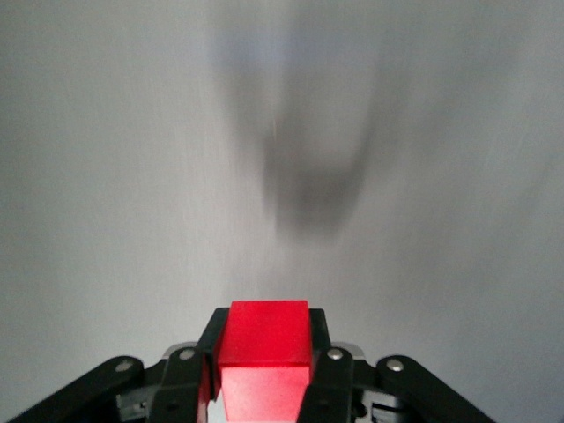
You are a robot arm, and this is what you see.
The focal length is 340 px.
[request] From the camera, how far is the point at (285, 223)?
[reply] Depth: 202 millimetres.
[request] Relative to the camera, is the red cube near (267, 348) nearer than the point at (309, 136)? Write 1 for yes and 0 for no.
[reply] 1
[request] What's the depth of the point at (391, 170) in this frame?
[reply] Estimated at 186 millimetres.
